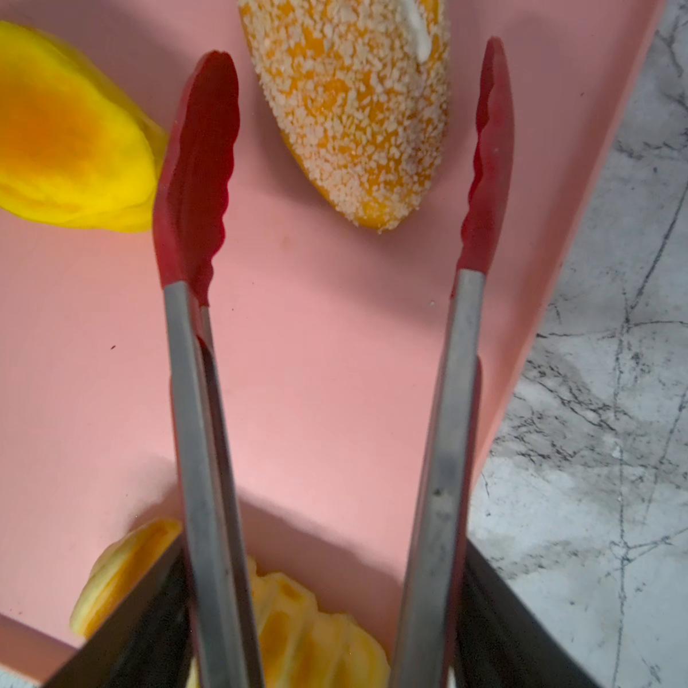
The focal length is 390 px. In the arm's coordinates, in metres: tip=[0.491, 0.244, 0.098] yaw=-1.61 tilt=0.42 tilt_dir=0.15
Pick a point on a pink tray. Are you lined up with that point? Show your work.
Pink tray: at (16, 454)
Spot straight below the gripper: (333, 442)
Offset right in the image ≈ -0.155 m
Offset up in the image ≈ -0.011 m
Image right, in the arm's axes = (cos(yaw), sin(yaw)) = (cos(-1.61), sin(-1.61)) = (-0.039, -0.999)
Image up, in the arm's axes = (-sin(yaw), cos(yaw)) = (0.999, -0.039)
Move = offset right × image right + offset up × image up = -0.155 × (-0.039, -0.999) + (-0.011) × (0.999, -0.039) = (-0.005, 0.155) m
Target = tip + move = (0.491, 0.244) + (-0.005, 0.155) = (0.486, 0.399) m
Length of the move = √((-0.005)² + 0.155²) = 0.155 m
Lined up (within 0.02 m)? 0.155 ≥ 0.02, so no
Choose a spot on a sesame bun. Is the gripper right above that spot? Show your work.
Sesame bun: at (348, 61)
Spot straight below the gripper: (333, 442)
Offset right in the image ≈ 0.007 m
Offset up in the image ≈ 0.121 m
Image right, in the arm's axes = (cos(yaw), sin(yaw)) = (cos(-1.61), sin(-1.61)) = (-0.039, -0.999)
Image up, in the arm's axes = (-sin(yaw), cos(yaw)) = (0.999, -0.039)
Move = offset right × image right + offset up × image up = 0.007 × (-0.039, -0.999) + 0.121 × (0.999, -0.039) = (0.121, -0.012) m
Target = tip + move = (0.491, 0.244) + (0.121, -0.012) = (0.612, 0.232) m
Length of the move = √(0.121² + (-0.012)²) = 0.122 m
Lined up (within 0.02 m)? 0.122 ≥ 0.02, so no
